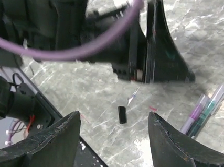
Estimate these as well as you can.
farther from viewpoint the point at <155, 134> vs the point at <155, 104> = the point at <155, 104>
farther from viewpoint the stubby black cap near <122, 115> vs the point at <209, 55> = the stubby black cap near <122, 115>
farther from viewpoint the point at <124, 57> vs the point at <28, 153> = the point at <124, 57>
